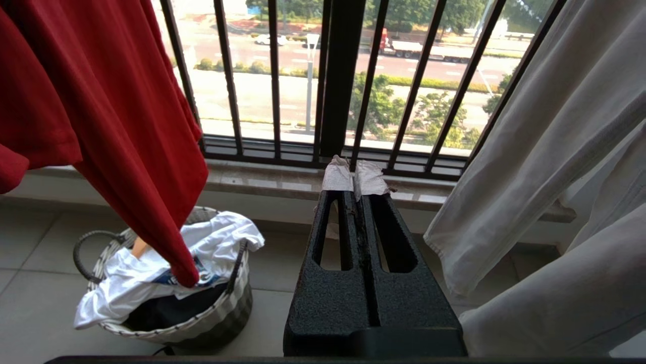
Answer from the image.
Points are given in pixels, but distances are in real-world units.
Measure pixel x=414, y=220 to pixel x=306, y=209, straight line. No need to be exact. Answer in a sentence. Between pixel x=414, y=220 and pixel x=306, y=209, the distance is 0.4 m.
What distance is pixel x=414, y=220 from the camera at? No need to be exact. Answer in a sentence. The camera is separated from pixel x=414, y=220 by 1.2 m.
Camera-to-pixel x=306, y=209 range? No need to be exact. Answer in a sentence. The distance from the camera to pixel x=306, y=209 is 1.2 m.
